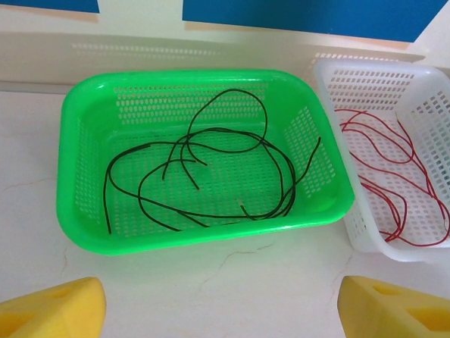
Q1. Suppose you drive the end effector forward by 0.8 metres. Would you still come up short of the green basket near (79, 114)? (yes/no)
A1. no

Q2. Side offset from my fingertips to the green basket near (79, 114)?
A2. Best guess: 191 millimetres to the left.

